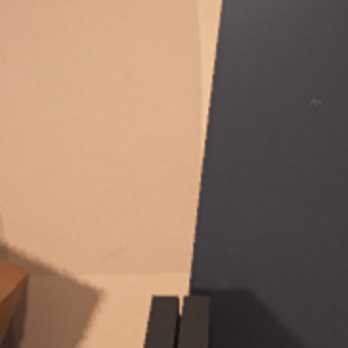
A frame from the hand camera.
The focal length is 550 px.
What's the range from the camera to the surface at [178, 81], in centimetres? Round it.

13 centimetres

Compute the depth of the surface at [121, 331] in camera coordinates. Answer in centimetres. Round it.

13 centimetres

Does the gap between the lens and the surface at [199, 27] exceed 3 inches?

Yes

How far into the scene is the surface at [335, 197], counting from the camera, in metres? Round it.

0.13 metres

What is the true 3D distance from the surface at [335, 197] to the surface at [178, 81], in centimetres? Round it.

5 centimetres

